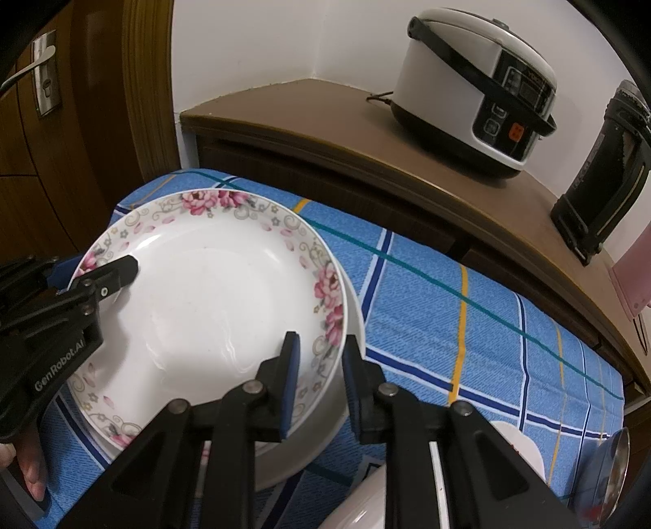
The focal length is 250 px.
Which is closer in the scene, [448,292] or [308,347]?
[308,347]

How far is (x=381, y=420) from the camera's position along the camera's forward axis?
0.065 meters

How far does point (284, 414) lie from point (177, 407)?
0.036m

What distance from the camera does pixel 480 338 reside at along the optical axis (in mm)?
160

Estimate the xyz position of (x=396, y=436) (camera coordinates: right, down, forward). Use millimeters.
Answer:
(21, 43, 55)

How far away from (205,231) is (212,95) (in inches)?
10.16

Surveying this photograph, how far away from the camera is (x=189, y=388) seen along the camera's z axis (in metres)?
0.115

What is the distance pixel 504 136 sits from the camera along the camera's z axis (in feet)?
0.589

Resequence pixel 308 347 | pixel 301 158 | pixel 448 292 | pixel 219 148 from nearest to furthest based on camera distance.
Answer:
pixel 308 347
pixel 448 292
pixel 301 158
pixel 219 148

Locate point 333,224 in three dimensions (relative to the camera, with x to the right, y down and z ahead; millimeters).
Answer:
(12, -45, 204)

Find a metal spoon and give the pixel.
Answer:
(619, 460)

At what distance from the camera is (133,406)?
0.095 metres

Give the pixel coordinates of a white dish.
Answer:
(517,448)

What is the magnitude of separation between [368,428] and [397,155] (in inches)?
9.50

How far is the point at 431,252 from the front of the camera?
0.677 ft

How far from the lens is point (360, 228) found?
207mm

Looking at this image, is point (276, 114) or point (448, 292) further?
point (276, 114)

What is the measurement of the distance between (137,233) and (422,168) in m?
0.258

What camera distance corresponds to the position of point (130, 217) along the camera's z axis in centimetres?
13.6

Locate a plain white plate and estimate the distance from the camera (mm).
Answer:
(334, 411), 112 mm
